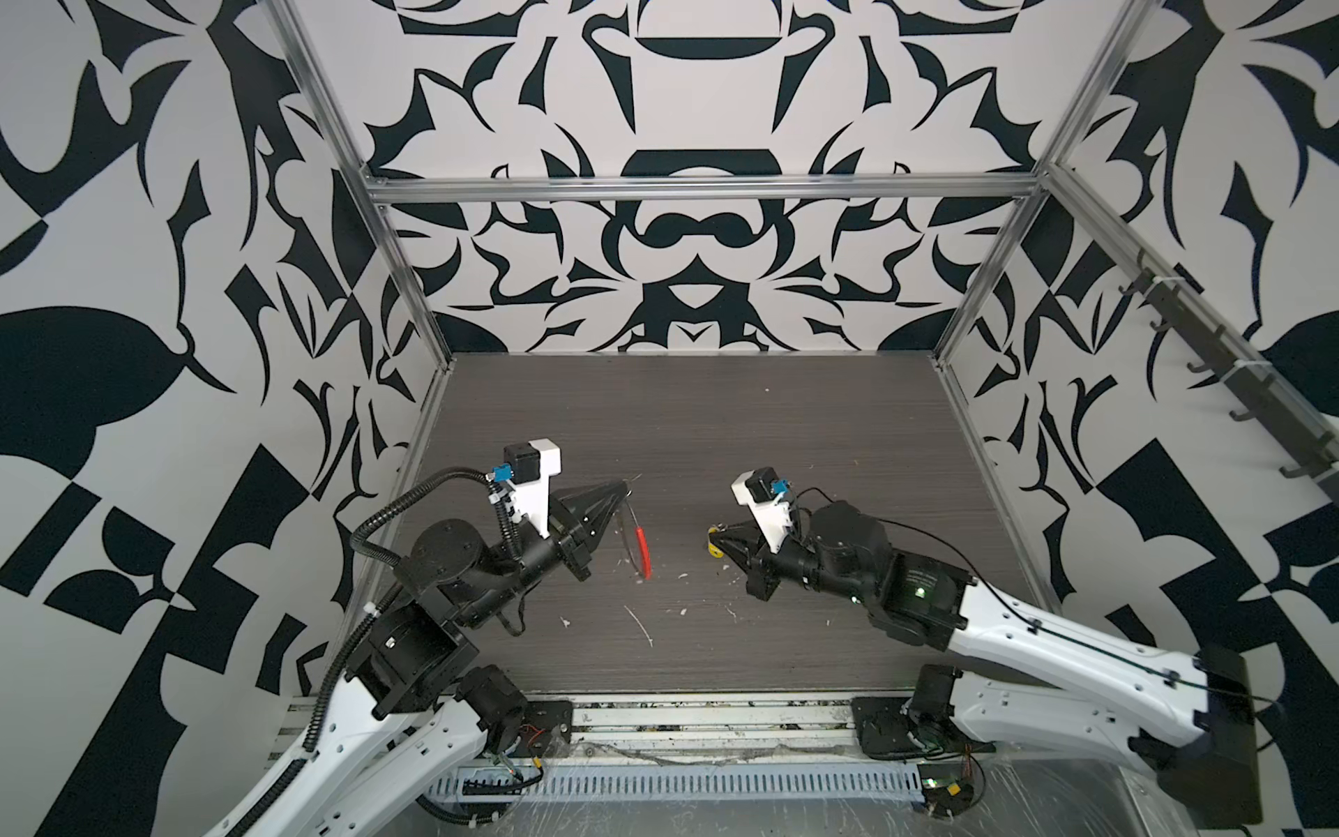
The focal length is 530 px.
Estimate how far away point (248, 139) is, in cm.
70.0
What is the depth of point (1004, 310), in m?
1.065
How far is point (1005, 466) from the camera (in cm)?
108.1
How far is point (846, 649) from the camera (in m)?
0.828
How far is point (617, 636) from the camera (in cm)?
84.9
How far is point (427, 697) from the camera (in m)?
0.479
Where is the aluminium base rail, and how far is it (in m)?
(613, 730), 0.763 m
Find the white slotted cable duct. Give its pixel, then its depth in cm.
(875, 780), 71.6 cm
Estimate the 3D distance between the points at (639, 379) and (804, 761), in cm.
79.9
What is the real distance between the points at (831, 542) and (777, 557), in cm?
10.8
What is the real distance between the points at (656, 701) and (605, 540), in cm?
36.2
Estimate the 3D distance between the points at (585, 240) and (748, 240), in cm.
32.7
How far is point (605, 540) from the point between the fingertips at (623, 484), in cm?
6.4
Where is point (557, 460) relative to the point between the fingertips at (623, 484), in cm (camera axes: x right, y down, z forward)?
-5.6, -3.6, -8.3
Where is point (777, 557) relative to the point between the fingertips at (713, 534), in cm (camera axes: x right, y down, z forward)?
6.7, 0.6, -8.6
